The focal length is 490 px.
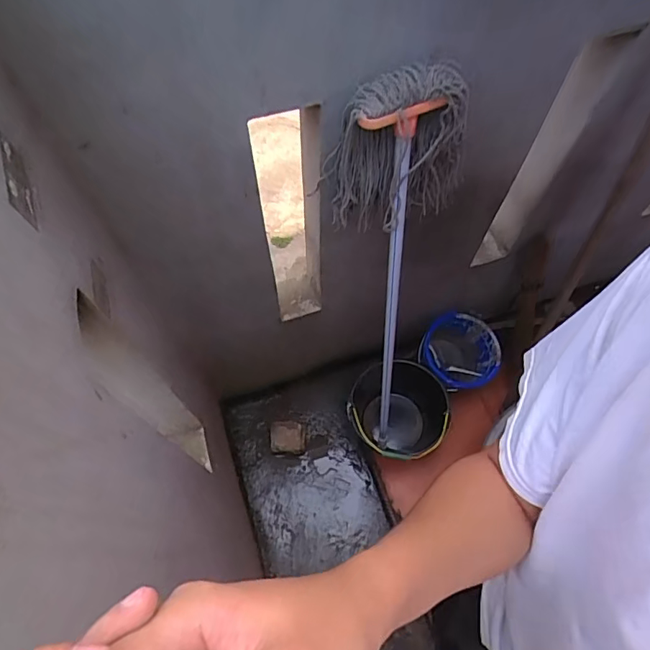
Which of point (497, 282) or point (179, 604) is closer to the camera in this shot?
point (179, 604)

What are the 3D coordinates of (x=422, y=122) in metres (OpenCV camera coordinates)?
(0.133, -0.277, 0.670)

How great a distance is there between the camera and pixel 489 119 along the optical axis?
2.372 feet

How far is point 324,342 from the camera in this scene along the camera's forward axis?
1442 millimetres

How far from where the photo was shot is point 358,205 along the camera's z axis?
79.0 cm

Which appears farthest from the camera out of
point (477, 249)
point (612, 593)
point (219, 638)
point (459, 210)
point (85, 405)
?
point (477, 249)

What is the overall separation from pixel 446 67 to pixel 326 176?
9.14 inches

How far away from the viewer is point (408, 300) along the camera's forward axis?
55.83 inches

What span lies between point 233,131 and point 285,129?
1873 millimetres

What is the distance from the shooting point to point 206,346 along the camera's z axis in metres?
1.24

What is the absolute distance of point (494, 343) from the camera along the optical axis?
1.52 meters

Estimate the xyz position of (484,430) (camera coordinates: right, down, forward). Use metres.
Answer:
(0.492, 0.325, 1.513)

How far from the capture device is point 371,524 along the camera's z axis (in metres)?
1.51

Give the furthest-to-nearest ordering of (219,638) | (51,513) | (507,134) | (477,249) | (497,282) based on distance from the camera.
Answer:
(497,282), (477,249), (507,134), (51,513), (219,638)

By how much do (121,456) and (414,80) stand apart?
1.894ft

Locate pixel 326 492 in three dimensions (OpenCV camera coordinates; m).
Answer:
(0.003, 0.524, 1.530)

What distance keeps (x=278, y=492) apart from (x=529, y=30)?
1.36 metres

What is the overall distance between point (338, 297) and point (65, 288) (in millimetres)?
729

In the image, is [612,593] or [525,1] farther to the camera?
[525,1]

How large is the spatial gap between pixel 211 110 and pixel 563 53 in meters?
0.48

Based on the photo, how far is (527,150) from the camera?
88.6 centimetres

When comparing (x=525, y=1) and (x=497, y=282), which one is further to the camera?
(x=497, y=282)

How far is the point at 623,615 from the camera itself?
0.28 m
